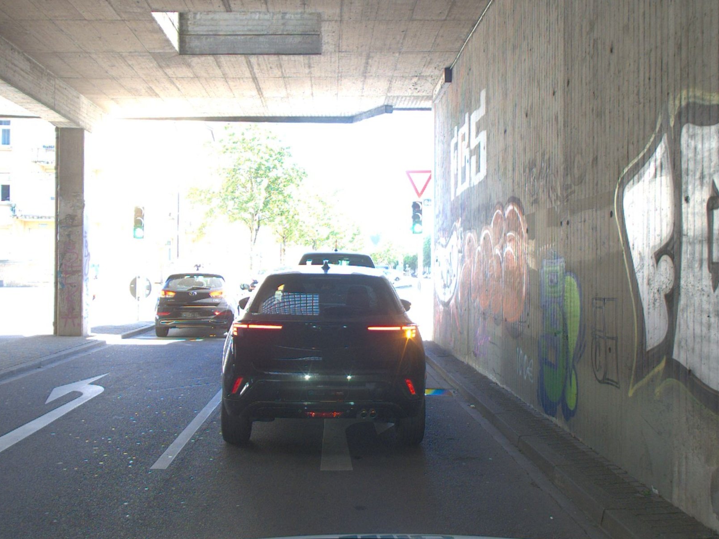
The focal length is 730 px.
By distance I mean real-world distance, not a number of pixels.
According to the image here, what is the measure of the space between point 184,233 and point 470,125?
51.9 metres

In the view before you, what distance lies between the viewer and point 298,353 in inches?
230

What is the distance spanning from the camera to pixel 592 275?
6.09 meters

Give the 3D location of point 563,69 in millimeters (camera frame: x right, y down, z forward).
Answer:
(1938, -1807, 6888)

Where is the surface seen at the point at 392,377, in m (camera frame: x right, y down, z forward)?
(0.27, 0.82, 5.83)

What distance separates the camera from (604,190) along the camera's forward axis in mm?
5858

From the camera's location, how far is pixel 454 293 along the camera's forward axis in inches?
502

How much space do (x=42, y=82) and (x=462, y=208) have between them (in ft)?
24.3

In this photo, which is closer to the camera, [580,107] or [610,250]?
[610,250]

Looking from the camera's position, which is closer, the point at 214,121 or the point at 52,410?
the point at 52,410

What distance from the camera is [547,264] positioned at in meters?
7.39

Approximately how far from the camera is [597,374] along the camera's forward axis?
6.02 metres

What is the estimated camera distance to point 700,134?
4.37m

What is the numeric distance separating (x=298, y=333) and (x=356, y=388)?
623 mm

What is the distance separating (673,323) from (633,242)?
2.85 feet

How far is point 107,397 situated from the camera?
841cm

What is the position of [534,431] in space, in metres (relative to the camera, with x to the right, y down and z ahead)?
(1.60, 1.42, 6.67)

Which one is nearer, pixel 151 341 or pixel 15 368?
pixel 15 368

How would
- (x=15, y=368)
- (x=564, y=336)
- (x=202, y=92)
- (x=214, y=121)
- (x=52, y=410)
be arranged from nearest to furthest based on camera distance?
(x=564, y=336), (x=52, y=410), (x=15, y=368), (x=202, y=92), (x=214, y=121)

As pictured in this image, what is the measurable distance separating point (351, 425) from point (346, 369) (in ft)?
1.37

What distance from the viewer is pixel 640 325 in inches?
205

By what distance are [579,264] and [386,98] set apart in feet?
31.0

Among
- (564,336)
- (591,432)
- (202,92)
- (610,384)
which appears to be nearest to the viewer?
(610,384)
